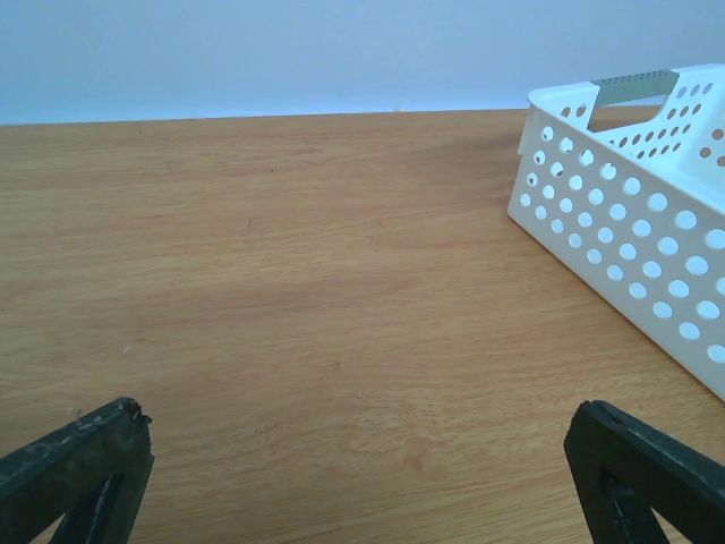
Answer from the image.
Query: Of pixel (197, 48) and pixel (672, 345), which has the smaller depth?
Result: pixel (672, 345)
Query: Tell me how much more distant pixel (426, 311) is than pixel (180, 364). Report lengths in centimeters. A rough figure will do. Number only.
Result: 3
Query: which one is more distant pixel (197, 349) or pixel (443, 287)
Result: pixel (443, 287)
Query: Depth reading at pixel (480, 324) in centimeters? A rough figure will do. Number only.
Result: 24
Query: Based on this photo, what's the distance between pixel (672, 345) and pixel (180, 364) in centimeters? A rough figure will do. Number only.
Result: 25
